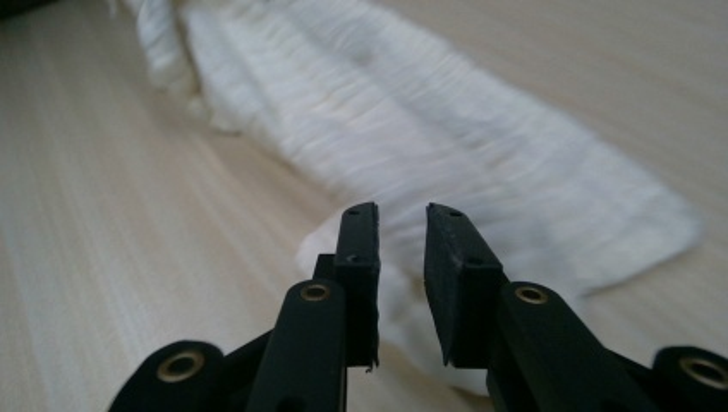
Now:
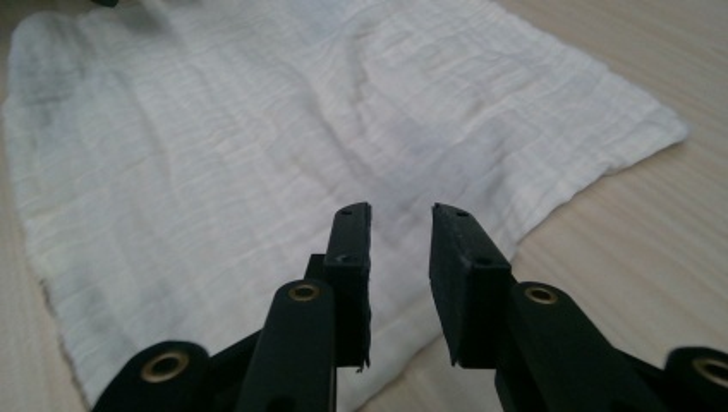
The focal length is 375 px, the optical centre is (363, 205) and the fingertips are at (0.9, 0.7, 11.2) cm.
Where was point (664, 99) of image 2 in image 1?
[669, 178]
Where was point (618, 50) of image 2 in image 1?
[610, 109]
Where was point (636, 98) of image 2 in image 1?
[632, 179]
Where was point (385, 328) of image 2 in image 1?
out of view
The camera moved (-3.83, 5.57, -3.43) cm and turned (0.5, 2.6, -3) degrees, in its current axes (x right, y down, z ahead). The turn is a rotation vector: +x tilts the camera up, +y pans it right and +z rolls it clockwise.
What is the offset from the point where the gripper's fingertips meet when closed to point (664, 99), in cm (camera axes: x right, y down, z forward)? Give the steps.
In image 1: (669, 178)
Lens distortion: small
Corrected for the turn = (669, 178) rotated by (-0.5, -2.6, 3) degrees = (642, 197)
Shift in y = 197 - 99 = 98 px
Pixels from centre = 197 - 205 = -8 px
Depth = (focal length * move down - pixels from centre * move ahead) / shift = (375 * 5.57 - (-8) * (-3.43)) / 98 = (2088.75 - 27.44) / 98 = 2061.31 / 98 = 21.0 cm
Right of the camera: about 17.1 cm
Down from the camera: about -6.0 cm
From the fingertips = (right, down, depth) - fingertips = (17.1, -6.0, 21.0) - (0.9, 0.7, 11.2) = (16.2, -6.7, 9.8) cm
Between the fingers? no
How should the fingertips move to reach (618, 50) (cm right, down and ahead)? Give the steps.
In image 1: (610, 109)
Lens distortion: small
Corrected for the turn = (610, 109) rotated by (-0.5, -2.6, 3) degrees = (590, 127)
Shift in y = 127 - 50 = 77 px
Pixels from centre = 127 - 205 = -78 px
Depth = (focal length * move down - pixels from centre * move ahead) / shift = (375 * 5.57 - (-78) * (-3.43)) / 77 = (2088.75 - 267.54) / 77 = 1821.21 / 77 = 23.7 cm
Right of the camera: about 16.4 cm
Down from the camera: about -9.9 cm
From the fingertips = (right, down, depth) - fingertips = (16.4, -9.9, 23.7) - (0.9, 0.7, 11.2) = (15.5, -10.6, 12.5) cm
Between the fingers? no
